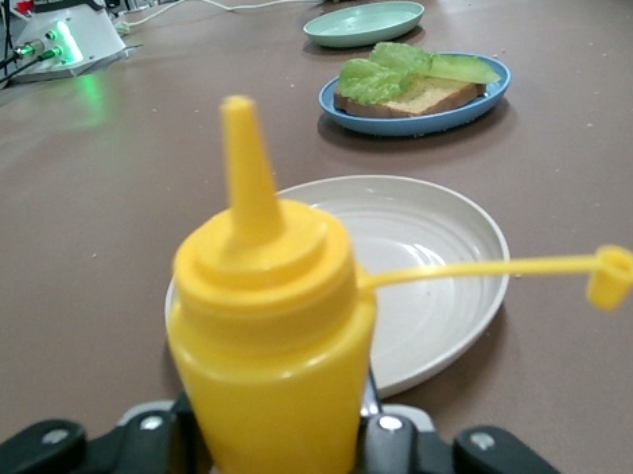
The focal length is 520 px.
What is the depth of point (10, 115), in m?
0.826
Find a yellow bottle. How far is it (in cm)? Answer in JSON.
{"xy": [272, 319], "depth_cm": 9.0}
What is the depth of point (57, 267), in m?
0.404
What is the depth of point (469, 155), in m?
0.443
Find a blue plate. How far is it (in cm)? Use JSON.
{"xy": [437, 123], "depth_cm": 46.7}
